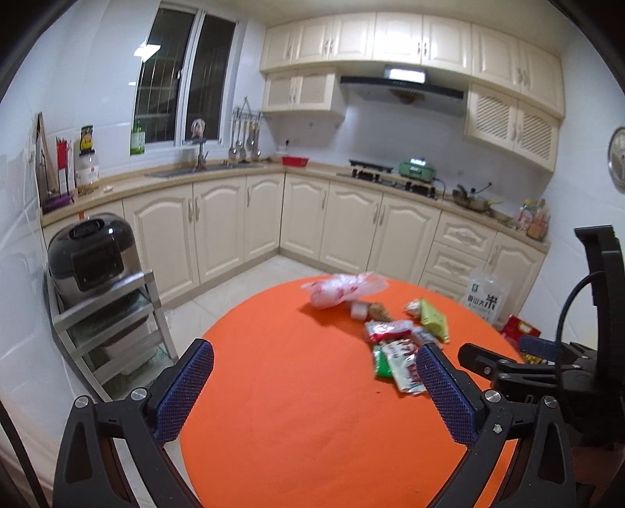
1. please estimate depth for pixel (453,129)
1571 mm
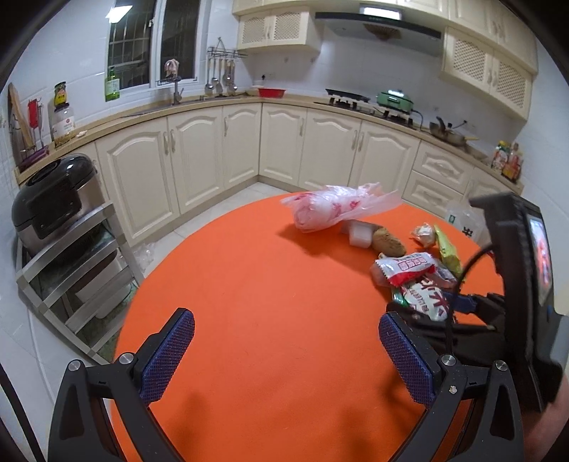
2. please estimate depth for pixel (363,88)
1472 mm
